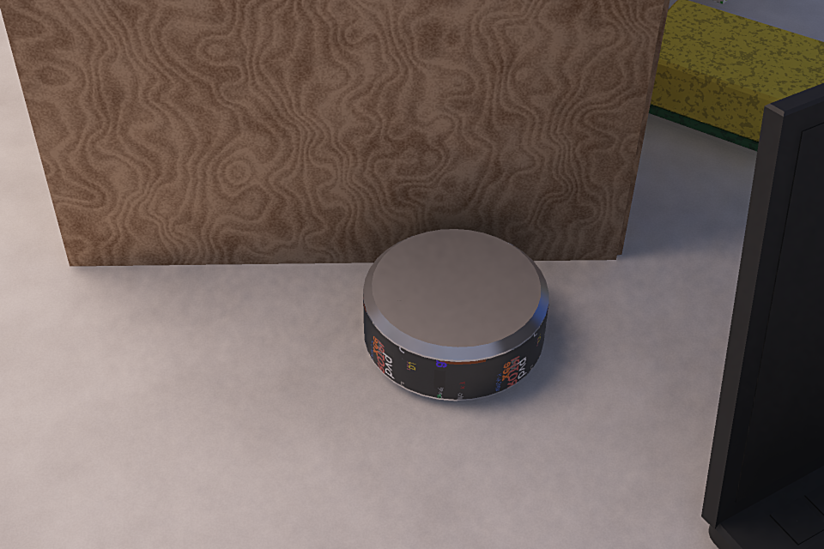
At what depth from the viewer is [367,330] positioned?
0.519 m

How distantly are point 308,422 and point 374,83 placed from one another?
15.3cm

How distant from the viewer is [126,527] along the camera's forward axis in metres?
0.465

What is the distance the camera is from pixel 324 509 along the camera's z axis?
472 millimetres

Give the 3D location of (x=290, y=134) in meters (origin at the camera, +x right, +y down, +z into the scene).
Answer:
(-0.056, -0.064, 0.523)

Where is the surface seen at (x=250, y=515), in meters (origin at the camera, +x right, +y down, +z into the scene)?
(-0.067, 0.099, 0.469)

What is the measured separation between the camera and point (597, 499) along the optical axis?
0.477 meters

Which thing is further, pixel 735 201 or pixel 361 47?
pixel 735 201

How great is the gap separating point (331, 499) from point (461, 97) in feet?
0.609

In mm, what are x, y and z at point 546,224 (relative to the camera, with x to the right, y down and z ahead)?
(67, -25, 566)

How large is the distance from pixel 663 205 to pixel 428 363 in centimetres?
19.2

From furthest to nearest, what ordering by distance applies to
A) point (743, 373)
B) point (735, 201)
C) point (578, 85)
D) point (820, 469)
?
1. point (735, 201)
2. point (578, 85)
3. point (820, 469)
4. point (743, 373)

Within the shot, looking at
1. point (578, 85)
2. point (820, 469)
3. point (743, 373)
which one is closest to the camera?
point (743, 373)

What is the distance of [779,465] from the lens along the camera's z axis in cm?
45.5

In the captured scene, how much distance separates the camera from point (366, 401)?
514 mm

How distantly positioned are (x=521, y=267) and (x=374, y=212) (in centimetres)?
7.9

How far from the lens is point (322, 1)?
0.476 meters

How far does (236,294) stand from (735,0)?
41.9cm

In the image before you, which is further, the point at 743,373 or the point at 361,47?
the point at 361,47

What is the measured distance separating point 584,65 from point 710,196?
0.512 ft

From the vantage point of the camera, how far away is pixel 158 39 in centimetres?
48.6

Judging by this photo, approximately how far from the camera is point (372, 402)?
0.514 meters
